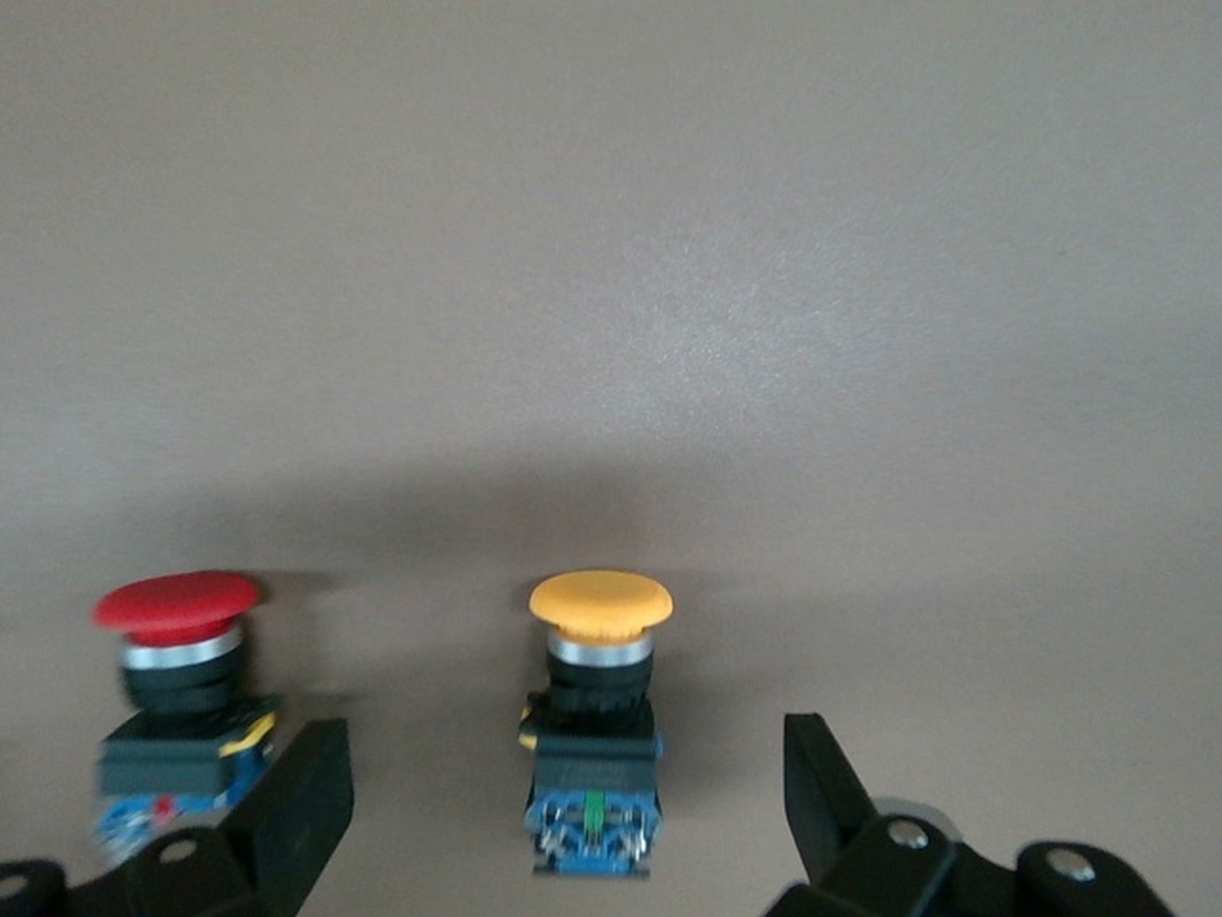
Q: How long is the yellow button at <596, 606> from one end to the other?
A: About 1.5 inches.
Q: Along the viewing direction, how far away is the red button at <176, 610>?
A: Maybe 7.7 inches.
